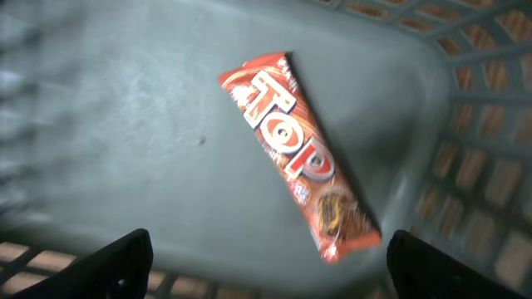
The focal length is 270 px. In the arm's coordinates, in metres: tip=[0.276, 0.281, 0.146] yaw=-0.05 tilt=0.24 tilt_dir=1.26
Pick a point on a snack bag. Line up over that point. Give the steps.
Snack bag: pixel (261, 86)
Spot straight below the gripper: (257, 157)
Error right in the image ≈ 0.003 m
Error up in the image ≈ 0.055 m
Image right, in the arm's axes = (cos(yaw), sin(yaw)) = (cos(-0.05), sin(-0.05)) = (0.999, -0.050)
Image up, in the arm's axes = (-sin(yaw), cos(yaw)) = (0.050, 0.999)
Move = error right * image right + error up * image up = 0.003 * (0.999, -0.050) + 0.055 * (0.050, 0.999) = (0.006, 0.055) m
Target = tip + move = (0.276, 0.281) + (0.006, 0.055) = (0.282, 0.336) m
Length of the move = sqrt(0.006^2 + 0.055^2) = 0.055 m
Already lined up (within 0.02 m)? 0.055 >= 0.02, so no
